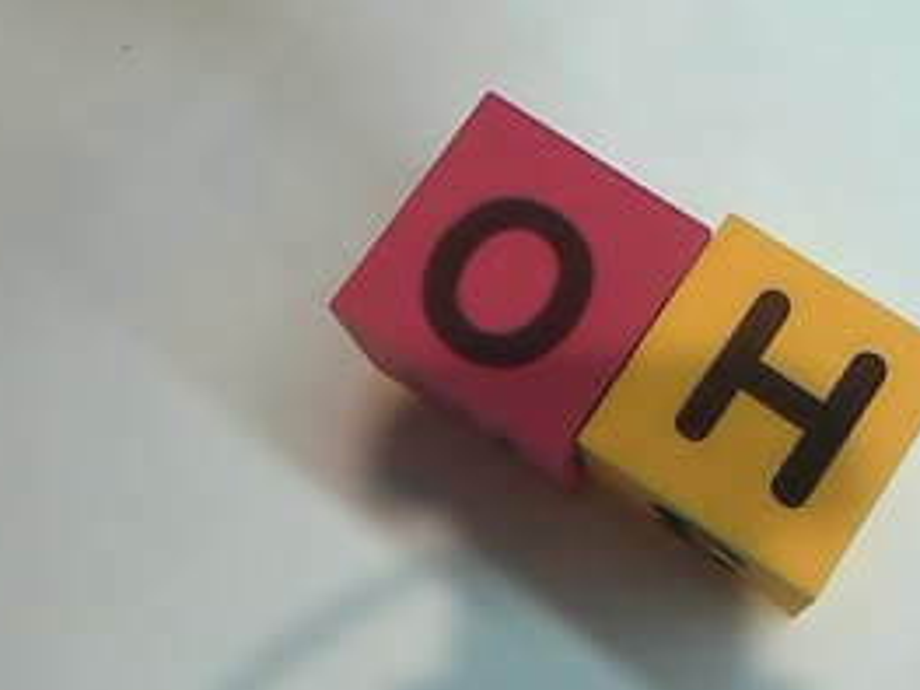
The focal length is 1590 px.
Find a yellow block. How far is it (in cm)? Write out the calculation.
Position in the image: (778, 390)
Opposite edges: (685, 535), (846, 284)
Span in pixels = sqrt((846 - 685)^2 + (535 - 284)^2) = 298 px
True span ≈ 5.3 cm
Distance from the camera = focal length * true span / span in pixels = 1590 * 5.3 / 298 = 28.3 cm
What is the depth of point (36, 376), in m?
0.332
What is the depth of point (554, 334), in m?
0.281
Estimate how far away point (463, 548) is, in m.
0.320
